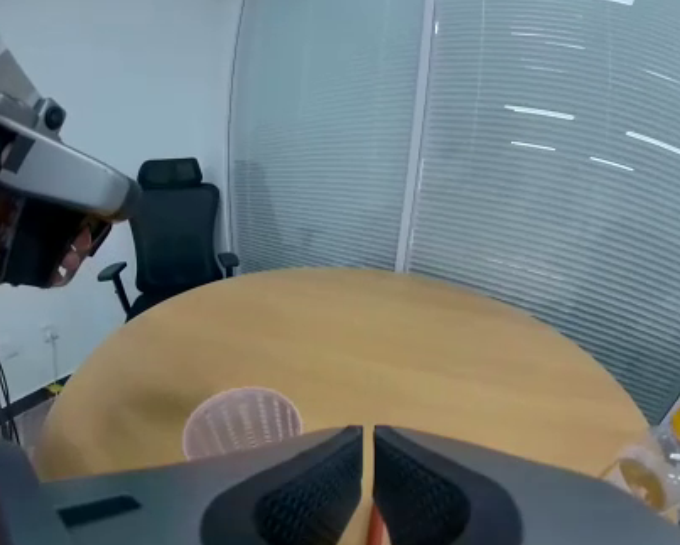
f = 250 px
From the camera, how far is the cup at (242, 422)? 19.9 cm
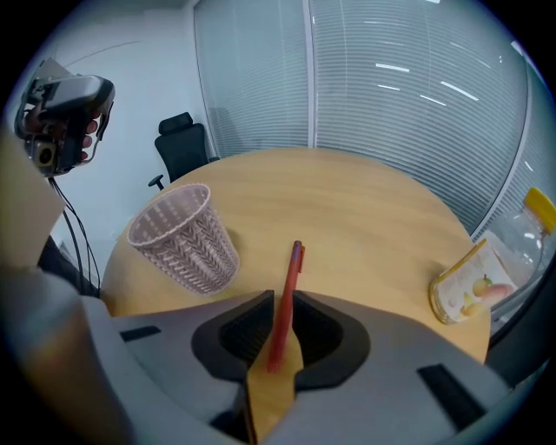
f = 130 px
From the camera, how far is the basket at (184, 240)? 8.4 cm
